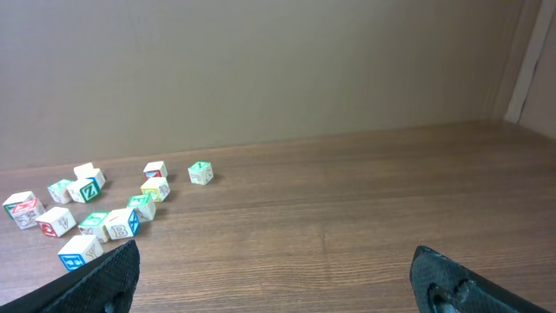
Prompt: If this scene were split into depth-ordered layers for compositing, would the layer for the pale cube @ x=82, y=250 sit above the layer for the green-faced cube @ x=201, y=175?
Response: Yes.

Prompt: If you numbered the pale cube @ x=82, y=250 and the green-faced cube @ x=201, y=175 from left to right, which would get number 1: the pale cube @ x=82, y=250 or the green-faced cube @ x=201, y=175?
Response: The pale cube.

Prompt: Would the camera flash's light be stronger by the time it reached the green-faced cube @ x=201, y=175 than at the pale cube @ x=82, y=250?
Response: No.

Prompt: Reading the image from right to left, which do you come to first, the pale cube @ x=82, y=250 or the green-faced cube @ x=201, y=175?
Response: The green-faced cube.

